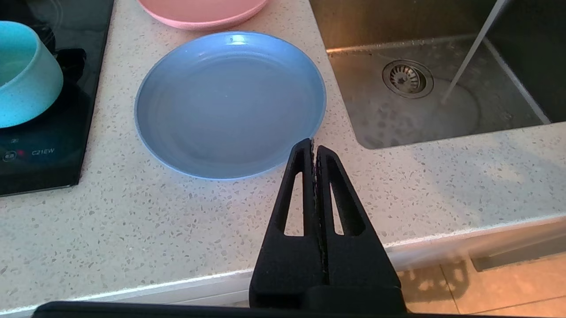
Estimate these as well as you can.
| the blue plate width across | 190 millimetres |
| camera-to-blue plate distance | 323 millimetres |
